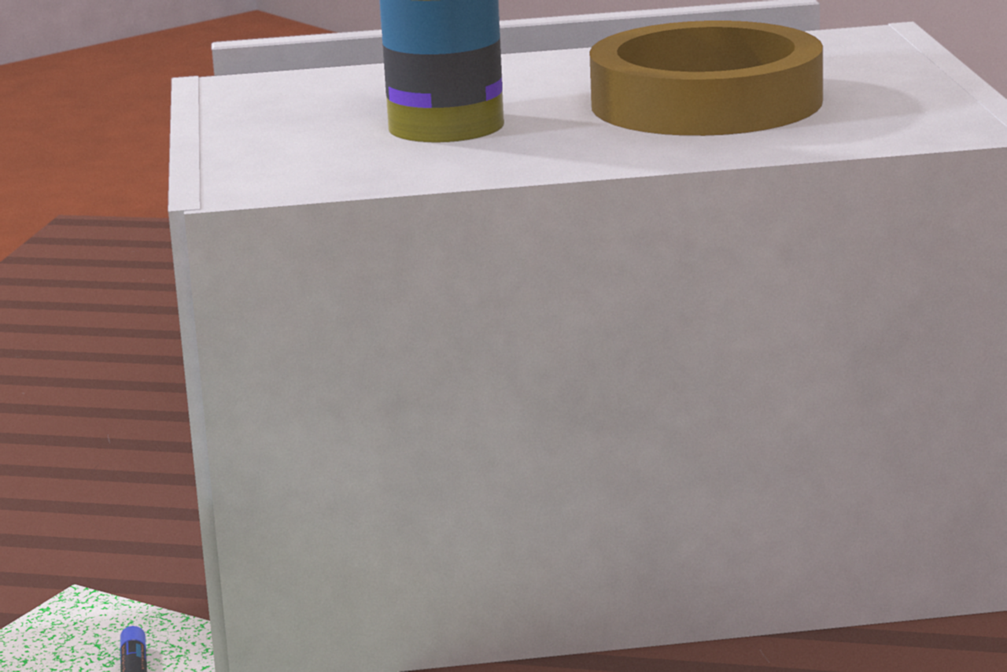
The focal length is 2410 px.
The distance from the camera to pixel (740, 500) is 1.00 metres.
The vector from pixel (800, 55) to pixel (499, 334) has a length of 0.18 metres.
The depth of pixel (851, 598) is 1.02 metres.
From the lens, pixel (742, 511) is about 1.00 metres away.
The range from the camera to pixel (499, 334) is 0.96 metres.
